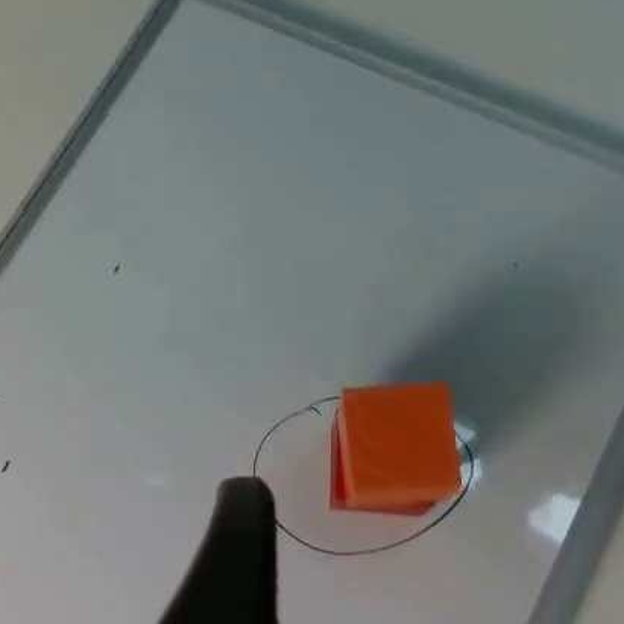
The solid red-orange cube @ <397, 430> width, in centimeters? about 5.4 cm
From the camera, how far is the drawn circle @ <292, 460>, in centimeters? about 52.1 cm
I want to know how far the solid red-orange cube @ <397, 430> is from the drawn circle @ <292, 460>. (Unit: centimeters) about 10.9 cm
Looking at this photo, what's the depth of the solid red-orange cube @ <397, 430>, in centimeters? about 42.5 cm
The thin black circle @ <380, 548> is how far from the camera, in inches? about 19.7 in
